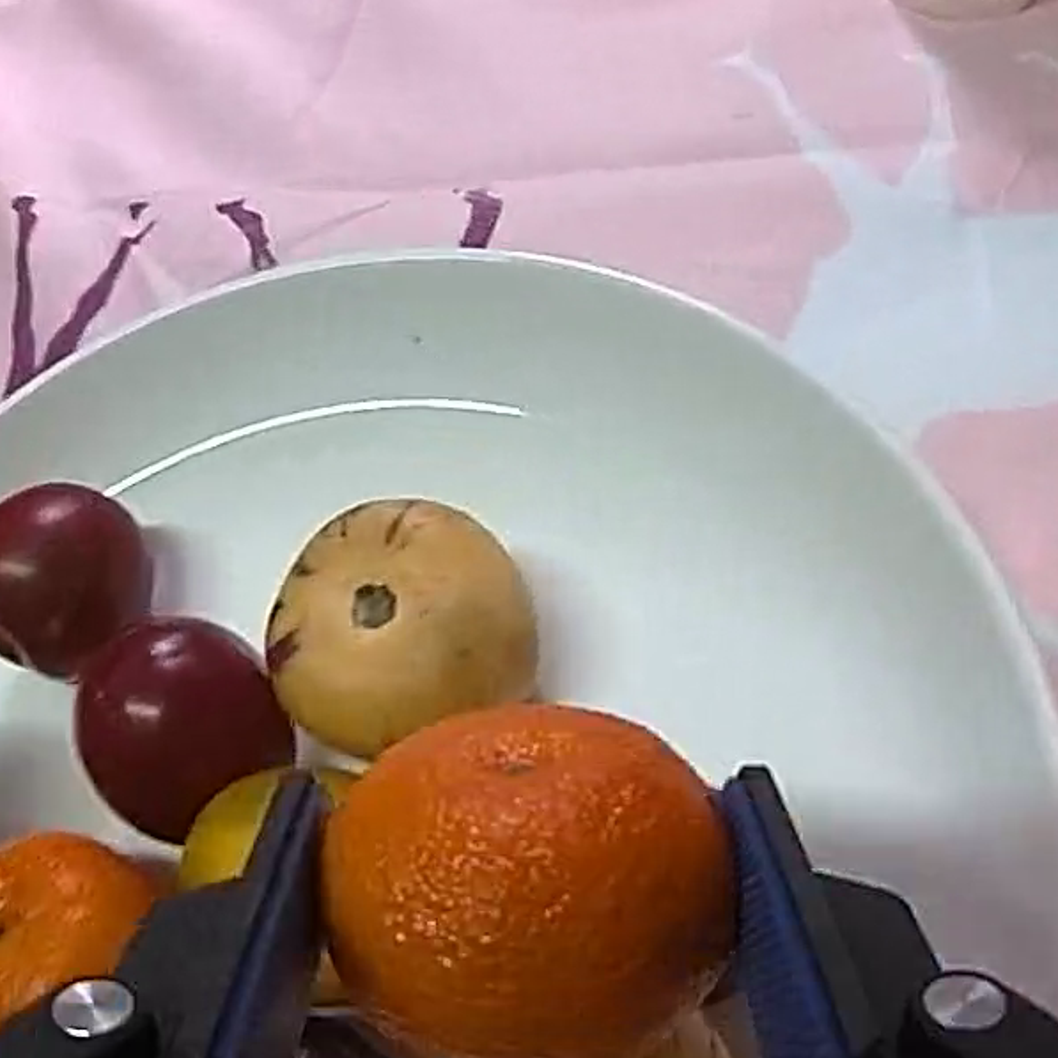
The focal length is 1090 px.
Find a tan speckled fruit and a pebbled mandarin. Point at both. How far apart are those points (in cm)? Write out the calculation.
Tan speckled fruit: pixel (403, 621), depth ≈ 17.0 cm
Pebbled mandarin: pixel (527, 899), depth ≈ 9.8 cm
Gap in the image plane ≈ 2.8 cm
Depth gap = 17.0 - 9.8 = 7.2 cm
Total distance = sqrt(gap in the image plane^2 + depth gap^2) = sqrt(2.8^2 + 7.2^2) = 7.7 cm
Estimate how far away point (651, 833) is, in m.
0.104
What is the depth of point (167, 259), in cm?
29.3
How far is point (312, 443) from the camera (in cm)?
22.7
